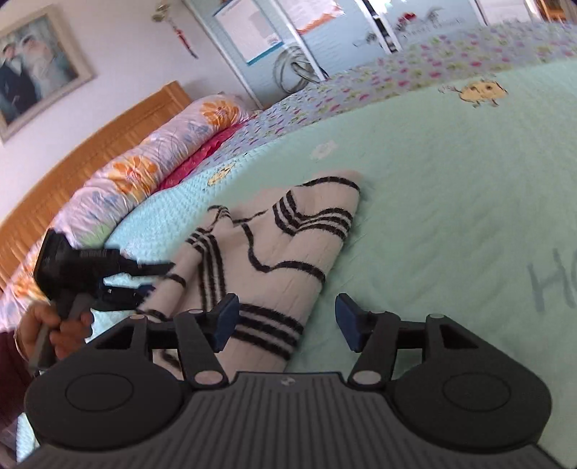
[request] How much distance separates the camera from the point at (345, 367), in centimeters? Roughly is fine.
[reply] 12 cm
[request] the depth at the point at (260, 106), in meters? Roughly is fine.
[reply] 2.26 m
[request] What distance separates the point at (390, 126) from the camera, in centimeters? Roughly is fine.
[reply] 31 cm
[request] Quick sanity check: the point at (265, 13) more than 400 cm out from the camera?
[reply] no
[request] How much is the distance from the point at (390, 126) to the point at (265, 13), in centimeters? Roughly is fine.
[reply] 210 cm
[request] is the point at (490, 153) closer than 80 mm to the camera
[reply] no
